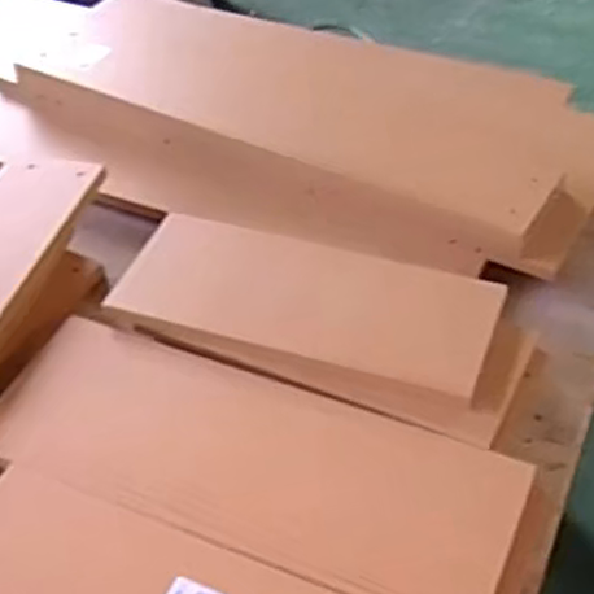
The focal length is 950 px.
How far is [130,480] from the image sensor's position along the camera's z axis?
2.752 ft

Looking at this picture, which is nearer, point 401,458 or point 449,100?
point 401,458

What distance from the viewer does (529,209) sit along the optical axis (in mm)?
1036

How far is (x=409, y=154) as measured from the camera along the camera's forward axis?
112.9cm

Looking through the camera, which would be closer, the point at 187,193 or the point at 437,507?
the point at 437,507

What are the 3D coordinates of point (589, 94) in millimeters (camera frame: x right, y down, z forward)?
(806, -559, 2592)

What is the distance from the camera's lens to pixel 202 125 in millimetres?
1216

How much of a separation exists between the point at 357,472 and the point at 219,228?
0.31 meters

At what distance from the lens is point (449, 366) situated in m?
0.90

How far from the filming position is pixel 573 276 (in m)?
1.06

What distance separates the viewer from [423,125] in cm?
114.8

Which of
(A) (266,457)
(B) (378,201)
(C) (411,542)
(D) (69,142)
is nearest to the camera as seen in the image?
(C) (411,542)

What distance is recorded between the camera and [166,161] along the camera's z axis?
48.97 inches

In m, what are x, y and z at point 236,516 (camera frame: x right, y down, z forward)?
(-0.052, 0.191, 0.820)

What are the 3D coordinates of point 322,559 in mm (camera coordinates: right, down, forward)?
(21, 219, 785)

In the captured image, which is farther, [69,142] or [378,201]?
[69,142]

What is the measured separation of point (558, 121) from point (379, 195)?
0.24 meters

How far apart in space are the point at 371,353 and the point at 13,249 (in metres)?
0.39

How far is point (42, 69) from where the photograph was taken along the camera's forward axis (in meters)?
1.27

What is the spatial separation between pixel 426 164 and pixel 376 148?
7.1 cm

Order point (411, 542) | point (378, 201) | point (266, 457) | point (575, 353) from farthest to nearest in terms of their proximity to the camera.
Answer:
point (378, 201)
point (575, 353)
point (266, 457)
point (411, 542)

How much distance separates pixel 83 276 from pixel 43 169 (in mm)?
134

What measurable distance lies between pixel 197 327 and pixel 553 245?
408 mm
